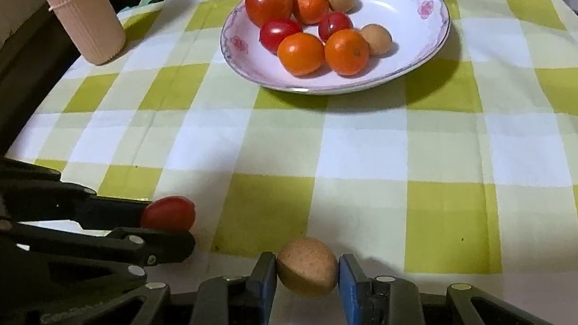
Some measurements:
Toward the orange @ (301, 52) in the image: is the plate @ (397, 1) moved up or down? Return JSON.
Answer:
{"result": "down"}
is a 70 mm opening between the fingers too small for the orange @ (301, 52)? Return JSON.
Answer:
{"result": false}
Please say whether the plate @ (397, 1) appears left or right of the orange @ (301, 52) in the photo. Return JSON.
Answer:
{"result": "right"}
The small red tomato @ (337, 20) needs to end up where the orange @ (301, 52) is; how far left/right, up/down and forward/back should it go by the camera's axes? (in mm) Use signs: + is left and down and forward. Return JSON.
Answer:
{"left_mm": 28, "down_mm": 33, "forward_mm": -15}
